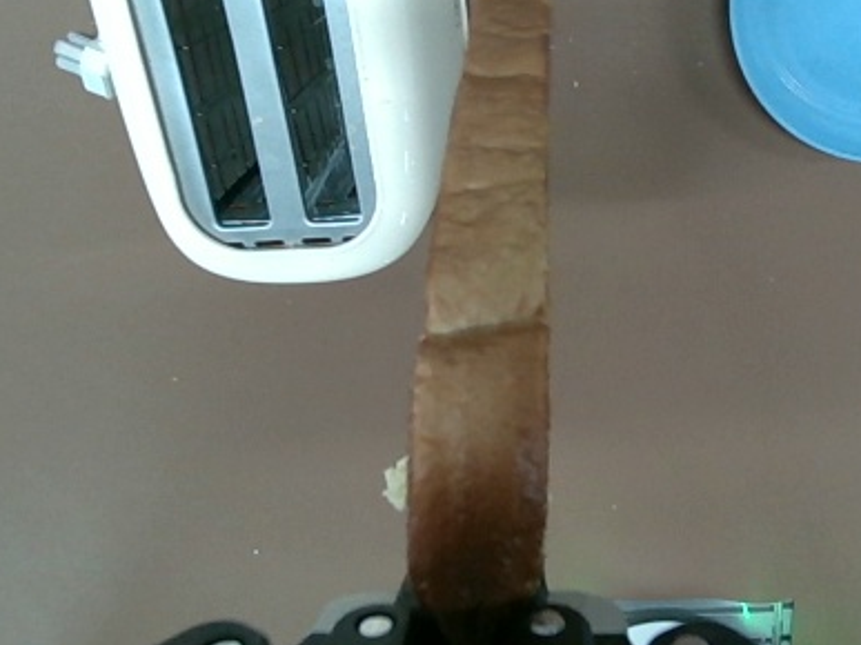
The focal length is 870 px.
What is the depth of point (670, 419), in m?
0.62
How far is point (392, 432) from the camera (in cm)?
63.9
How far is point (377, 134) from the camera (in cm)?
36.1
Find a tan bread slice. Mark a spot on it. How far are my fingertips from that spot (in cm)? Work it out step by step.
Where the fingertips would meet: at (483, 555), depth: about 16.4 cm
Tan bread slice: at (477, 499), depth: about 11.9 cm
Forward = object depth - fingertip depth = 11.9 - 16.4 = -4.5 cm
Right of the fingertips: about 0.2 cm
Down from the fingertips: about -2.5 cm
Straight-line distance = sqrt(forward^2 + right^2 + down^2) = sqrt((-4.5)^2 + 0.2^2 + (-2.5)^2) = 5.2 cm
